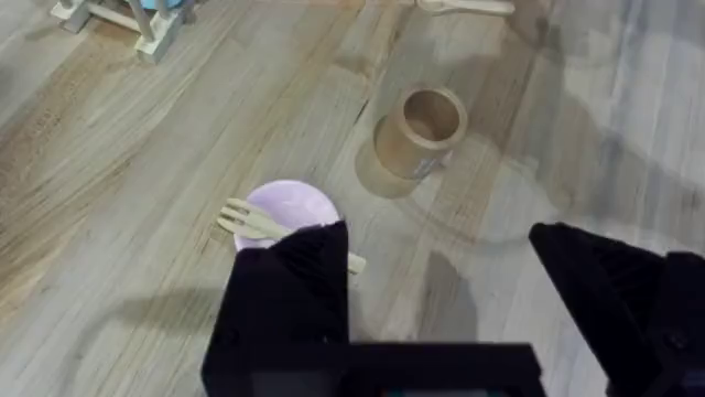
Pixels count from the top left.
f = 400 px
[request] Tell me how far into the scene the point at (396, 195) sits, measured from the camera.
[reply] 13.4in
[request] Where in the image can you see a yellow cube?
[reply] No yellow cube visible
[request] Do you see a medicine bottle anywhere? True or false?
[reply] False
[request] At which pixel can you see a pink plate, and how far away, in inches?
[reply] (289, 206), 12.3in
[request] Does the photo show a fork? True or false?
[reply] True
